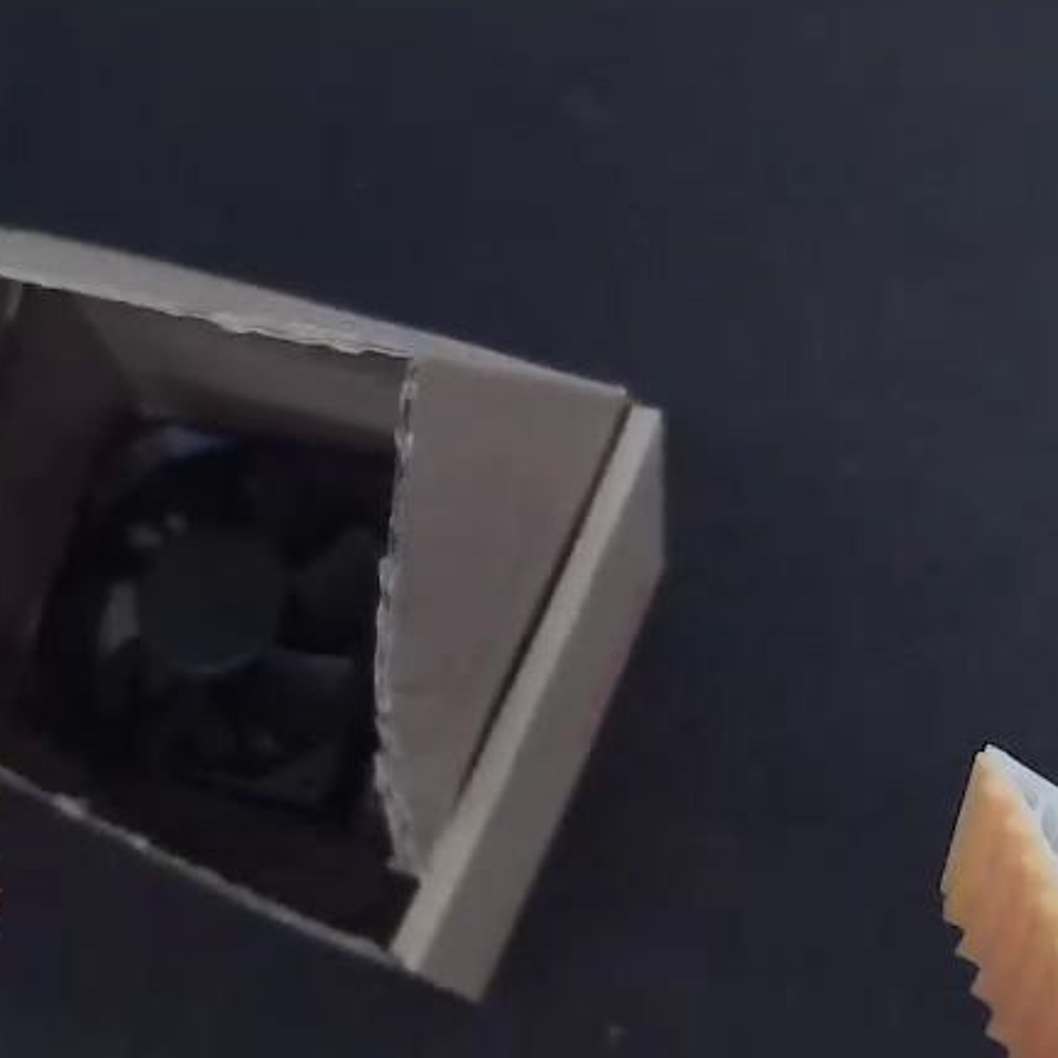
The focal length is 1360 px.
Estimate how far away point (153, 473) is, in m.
0.371
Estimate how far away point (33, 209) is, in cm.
45.7
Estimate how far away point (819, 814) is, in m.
0.333
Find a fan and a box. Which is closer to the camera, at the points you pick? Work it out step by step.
Fan: at (226, 618), depth ≈ 35.4 cm
Box: at (532, 750), depth ≈ 27.4 cm
Compare the depths: 27.4 < 35.4
Answer: box
